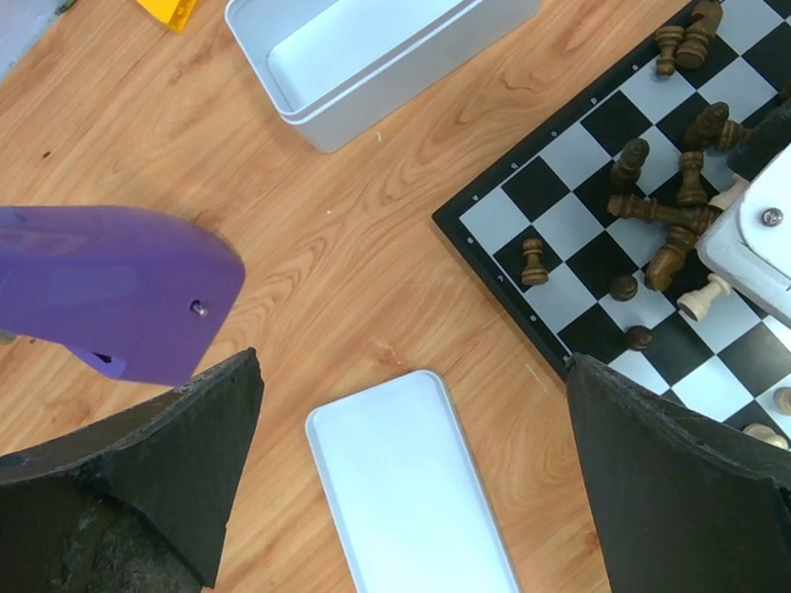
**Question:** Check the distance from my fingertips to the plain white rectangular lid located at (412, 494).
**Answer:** roughly 23.0 centimeters

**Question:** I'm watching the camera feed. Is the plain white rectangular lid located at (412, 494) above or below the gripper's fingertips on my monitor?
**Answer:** below

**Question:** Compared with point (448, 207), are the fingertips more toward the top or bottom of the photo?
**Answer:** bottom

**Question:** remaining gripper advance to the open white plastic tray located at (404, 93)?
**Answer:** roughly 26.2 centimeters

